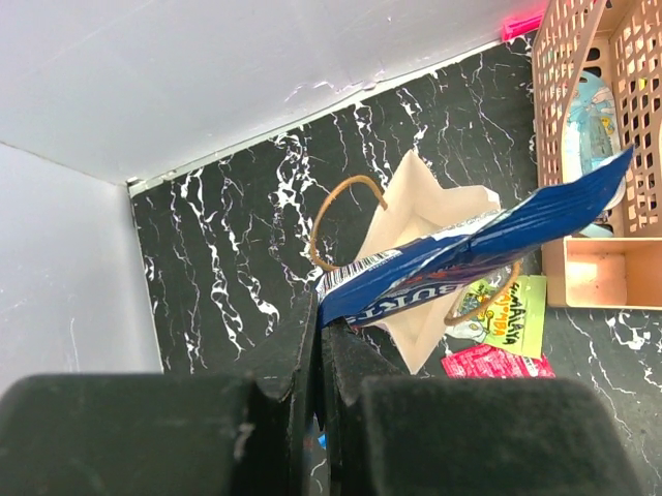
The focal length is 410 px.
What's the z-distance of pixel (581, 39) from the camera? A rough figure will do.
33 centimeters.
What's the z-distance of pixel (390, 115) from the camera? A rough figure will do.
53 centimeters.
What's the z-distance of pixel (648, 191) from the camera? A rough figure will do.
39 centimeters.
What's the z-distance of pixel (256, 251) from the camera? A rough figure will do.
56 centimeters.
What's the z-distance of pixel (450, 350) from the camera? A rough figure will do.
47 centimeters.
